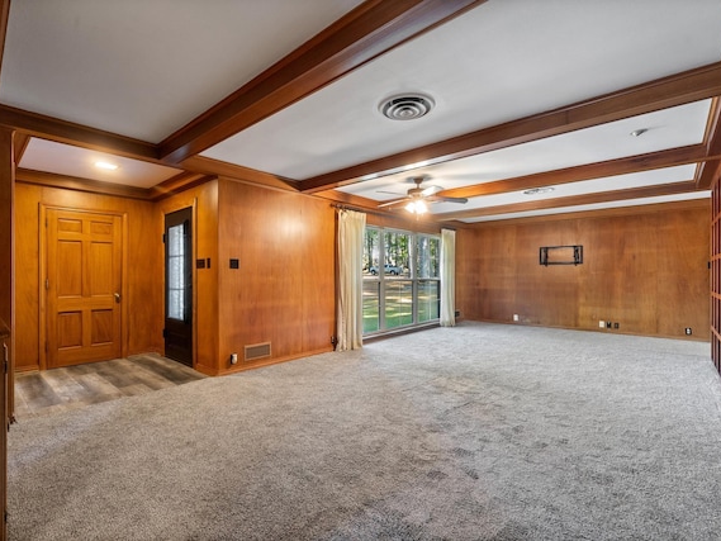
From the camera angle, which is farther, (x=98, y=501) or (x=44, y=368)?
(x=44, y=368)

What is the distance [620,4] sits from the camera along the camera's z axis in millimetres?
1719

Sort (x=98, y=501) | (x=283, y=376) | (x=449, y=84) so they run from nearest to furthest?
(x=98, y=501) → (x=449, y=84) → (x=283, y=376)

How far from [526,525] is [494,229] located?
25.3 feet

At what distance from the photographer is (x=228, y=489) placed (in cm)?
199

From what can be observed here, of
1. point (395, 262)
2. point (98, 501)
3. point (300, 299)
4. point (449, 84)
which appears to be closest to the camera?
point (98, 501)

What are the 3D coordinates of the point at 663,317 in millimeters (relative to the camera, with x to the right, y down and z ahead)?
(5367, 829, 6698)

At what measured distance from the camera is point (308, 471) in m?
2.18

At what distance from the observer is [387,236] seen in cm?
686

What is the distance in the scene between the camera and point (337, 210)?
18.6 ft

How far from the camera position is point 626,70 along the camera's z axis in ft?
7.51

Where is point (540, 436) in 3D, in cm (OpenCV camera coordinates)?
(129, 119, 268)

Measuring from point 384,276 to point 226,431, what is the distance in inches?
172

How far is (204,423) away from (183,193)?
3162 mm

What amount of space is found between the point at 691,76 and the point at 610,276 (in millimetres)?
5812

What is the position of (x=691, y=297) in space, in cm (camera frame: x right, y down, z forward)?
(566, 45, 647)

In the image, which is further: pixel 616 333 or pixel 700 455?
pixel 616 333

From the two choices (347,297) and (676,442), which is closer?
(676,442)

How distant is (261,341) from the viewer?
4598 millimetres

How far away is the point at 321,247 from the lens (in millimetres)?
5425

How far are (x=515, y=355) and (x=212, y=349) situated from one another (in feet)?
13.3

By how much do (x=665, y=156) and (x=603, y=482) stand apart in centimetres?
335

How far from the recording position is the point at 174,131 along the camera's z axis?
3170 mm
